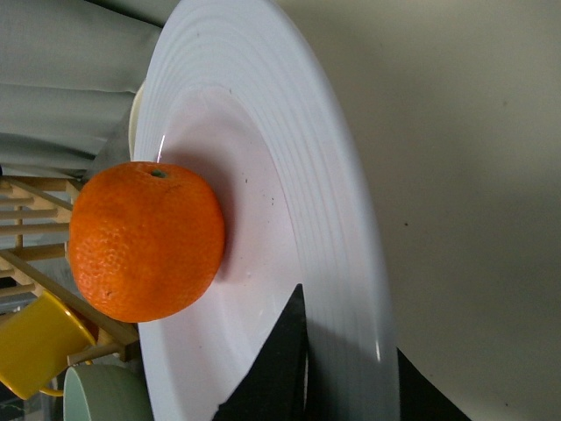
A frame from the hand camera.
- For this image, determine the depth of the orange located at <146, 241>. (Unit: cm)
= 13.4
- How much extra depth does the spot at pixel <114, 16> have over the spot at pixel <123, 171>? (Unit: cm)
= 8.8
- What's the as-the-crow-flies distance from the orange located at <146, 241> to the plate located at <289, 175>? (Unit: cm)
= 7.9
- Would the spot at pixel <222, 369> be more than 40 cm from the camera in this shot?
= no
